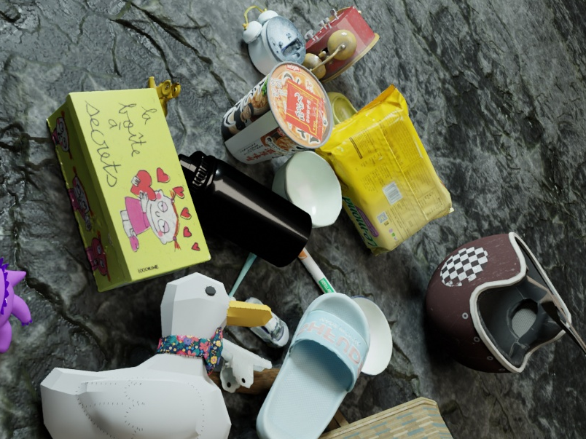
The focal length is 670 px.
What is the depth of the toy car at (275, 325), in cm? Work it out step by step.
Opposite edges: (245, 301), (289, 339)
Physical size across the line of sight ≈ 7.9 cm
Apparent size = sqrt((289 - 245)^2 + (339 - 301)^2) = 58 px
Depth = focal length * physical size / apparent size = 670 * 7.9 / 58 = 91.3 cm
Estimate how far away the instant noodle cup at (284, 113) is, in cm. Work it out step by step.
Opposite edges: (236, 160), (320, 82)
Physical size across the line of sight ≈ 16.1 cm
Apparent size = sqrt((320 - 236)^2 + (160 - 82)^2) = 115 px
Depth = focal length * physical size / apparent size = 670 * 16.1 / 115 = 93.8 cm
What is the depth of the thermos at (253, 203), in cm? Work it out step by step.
Opposite edges: (178, 155), (310, 235)
Physical size across the line of sight ≈ 20.2 cm
Apparent size = sqrt((310 - 178)^2 + (235 - 155)^2) = 154 px
Depth = focal length * physical size / apparent size = 670 * 20.2 / 154 = 87.9 cm
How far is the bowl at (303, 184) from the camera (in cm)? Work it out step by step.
Opposite edges: (282, 164), (339, 215)
Physical size across the line of sight ≈ 11.3 cm
Apparent size = sqrt((339 - 282)^2 + (215 - 164)^2) = 76 px
Depth = focal length * physical size / apparent size = 670 * 11.3 / 76 = 99.6 cm
